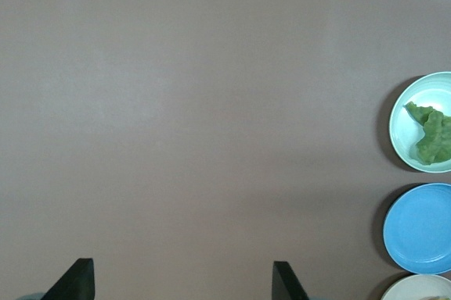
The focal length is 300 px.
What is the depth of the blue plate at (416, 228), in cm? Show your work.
Actual size ≈ 18.6 cm
Edges: (417, 187), (417, 273)
Apparent size = 273 - 187 = 86 px
Distance from the camera = focal length · actual size / apparent size = 300 · 18.6 / 86 = 64.9 cm
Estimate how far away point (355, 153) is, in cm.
62.5
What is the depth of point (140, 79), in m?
0.615
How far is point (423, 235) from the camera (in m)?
0.637
